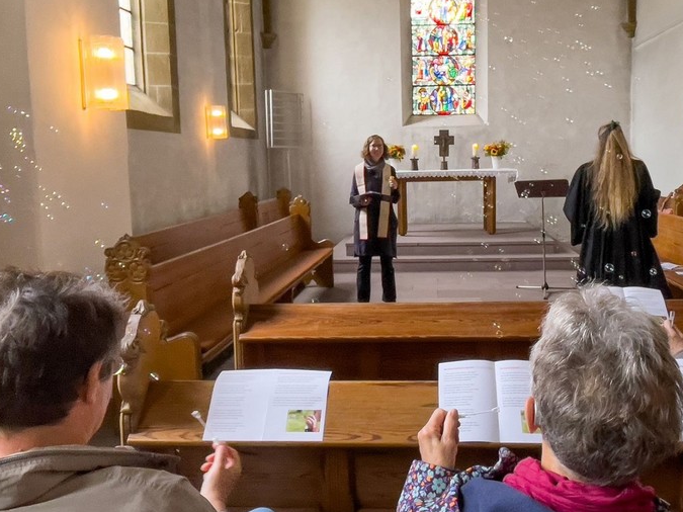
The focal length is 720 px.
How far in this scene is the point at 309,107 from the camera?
39.4 ft

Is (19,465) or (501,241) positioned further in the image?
(501,241)

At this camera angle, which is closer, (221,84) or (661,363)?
(661,363)

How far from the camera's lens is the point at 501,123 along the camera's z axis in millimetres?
11700

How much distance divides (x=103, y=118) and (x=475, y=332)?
9.75ft

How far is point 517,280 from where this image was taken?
8.27 m

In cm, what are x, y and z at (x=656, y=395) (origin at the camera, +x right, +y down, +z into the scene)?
(53, 24, 118)

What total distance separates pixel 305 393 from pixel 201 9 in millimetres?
7448

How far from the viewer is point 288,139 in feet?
38.1

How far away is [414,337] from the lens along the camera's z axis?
3720mm

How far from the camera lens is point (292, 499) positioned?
2.44 meters

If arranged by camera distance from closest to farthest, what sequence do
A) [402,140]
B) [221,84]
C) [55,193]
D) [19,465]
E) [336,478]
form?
[19,465]
[336,478]
[55,193]
[221,84]
[402,140]

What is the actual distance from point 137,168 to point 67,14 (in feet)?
8.01

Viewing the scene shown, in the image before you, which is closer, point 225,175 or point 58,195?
point 58,195

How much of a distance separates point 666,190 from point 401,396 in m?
8.93

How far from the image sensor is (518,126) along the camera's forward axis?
11676 millimetres

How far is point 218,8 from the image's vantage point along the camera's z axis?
369 inches

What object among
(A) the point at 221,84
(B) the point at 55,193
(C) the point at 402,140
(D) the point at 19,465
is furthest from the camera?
(C) the point at 402,140

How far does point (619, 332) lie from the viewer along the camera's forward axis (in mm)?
1222

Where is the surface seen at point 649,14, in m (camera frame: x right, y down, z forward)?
(4.62, -3.63, 10.41)

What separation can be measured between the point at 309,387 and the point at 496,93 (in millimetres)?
10170

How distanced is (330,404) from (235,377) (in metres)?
0.32

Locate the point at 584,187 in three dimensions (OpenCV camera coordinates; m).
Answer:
(1.38, -0.39, 3.99)
